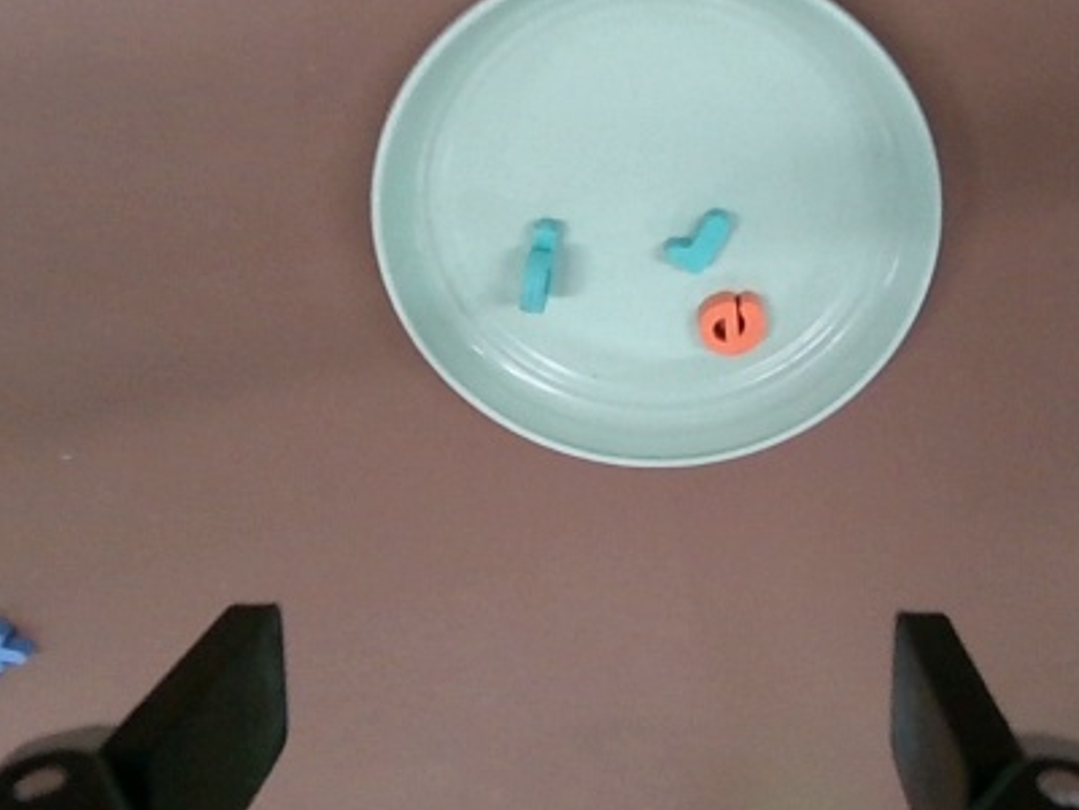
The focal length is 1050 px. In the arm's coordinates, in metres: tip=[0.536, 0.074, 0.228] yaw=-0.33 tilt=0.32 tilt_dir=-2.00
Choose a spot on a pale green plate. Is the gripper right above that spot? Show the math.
Pale green plate: pixel (627, 90)
Spot straight below the gripper: (649, 145)
Gap right in the image ≈ -0.008 m
Gap up in the image ≈ 0.020 m
Image right, in the arm's axes = (cos(yaw), sin(yaw)) = (cos(-0.33), sin(-0.33)) = (0.946, -0.324)
Image up, in the arm's axes = (-sin(yaw), cos(yaw)) = (0.324, 0.946)
Move = gap right * image right + gap up * image up = -0.008 * (0.946, -0.324) + 0.020 * (0.324, 0.946) = (-0.001, 0.022) m
New position = tip + move = (0.536, 0.074) + (-0.001, 0.022) = (0.535, 0.096) m
Length of the move = sqrt((-0.001)^2 + 0.022^2) = 0.022 m
Lined up (within 0.02 m)? 0.022 >= 0.02, so no
